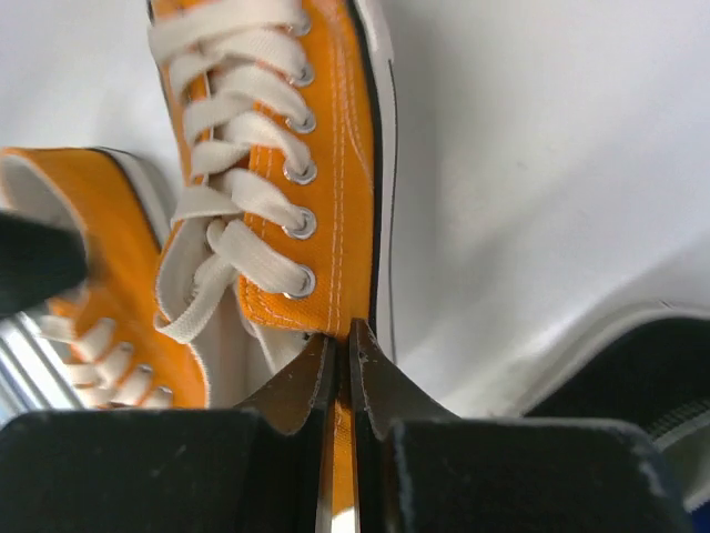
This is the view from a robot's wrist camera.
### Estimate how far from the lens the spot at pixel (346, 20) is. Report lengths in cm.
13.9

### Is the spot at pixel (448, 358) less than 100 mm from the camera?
nope

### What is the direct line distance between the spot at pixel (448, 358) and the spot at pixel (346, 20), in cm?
17.0

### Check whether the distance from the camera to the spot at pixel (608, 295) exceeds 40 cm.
nope

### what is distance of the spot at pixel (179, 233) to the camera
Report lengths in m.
0.129

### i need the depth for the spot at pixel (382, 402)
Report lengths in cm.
7.9

